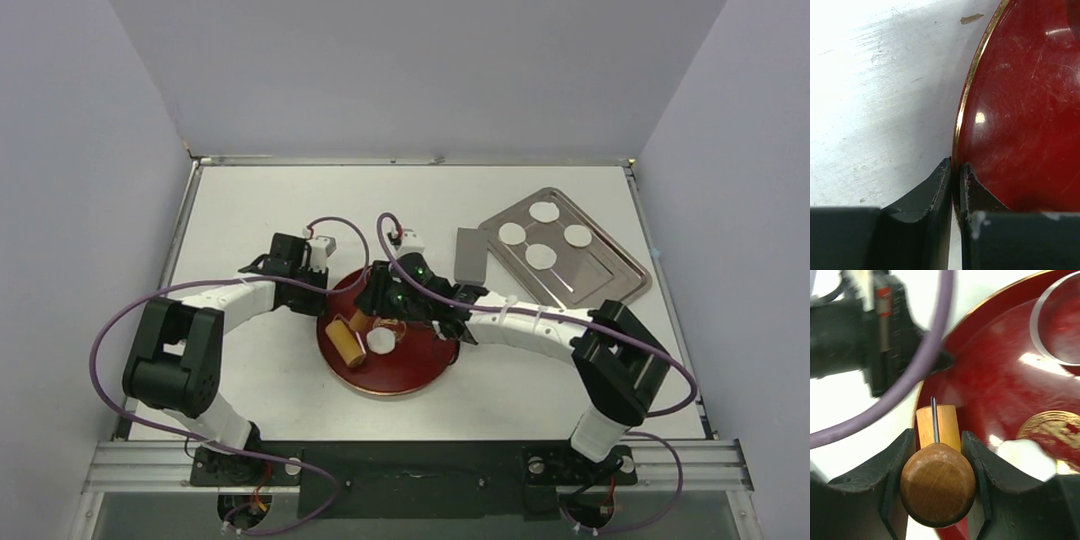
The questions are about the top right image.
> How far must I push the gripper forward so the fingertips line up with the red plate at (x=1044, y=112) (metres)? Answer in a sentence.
The axial distance from the jaws to the red plate at (x=1044, y=112) is 0.027 m.
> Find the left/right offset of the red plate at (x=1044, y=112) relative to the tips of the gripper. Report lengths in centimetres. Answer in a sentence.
The lateral shift required before the jaws line up with the red plate at (x=1044, y=112) is 5.4 cm right.
